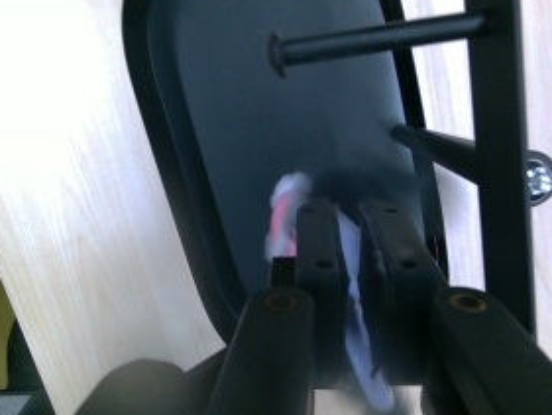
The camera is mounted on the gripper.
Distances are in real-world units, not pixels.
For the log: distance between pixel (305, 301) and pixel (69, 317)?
12.0 in.
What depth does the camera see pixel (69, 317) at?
12.8 in.
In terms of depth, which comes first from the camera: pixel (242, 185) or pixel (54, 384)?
Pixel (242, 185).
